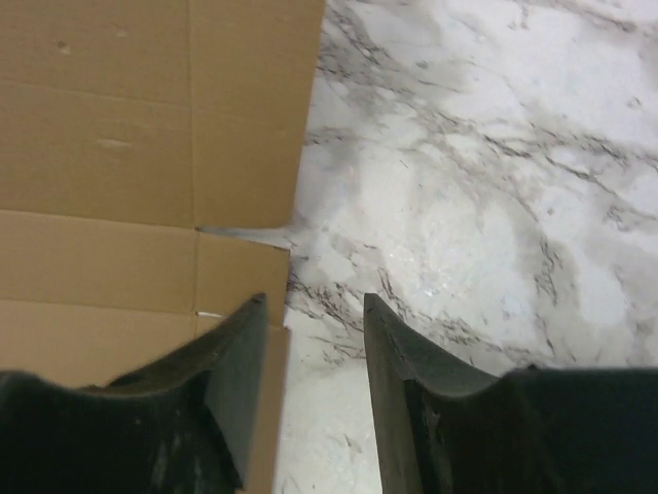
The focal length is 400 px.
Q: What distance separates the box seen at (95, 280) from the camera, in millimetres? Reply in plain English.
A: Roughly 256 mm.
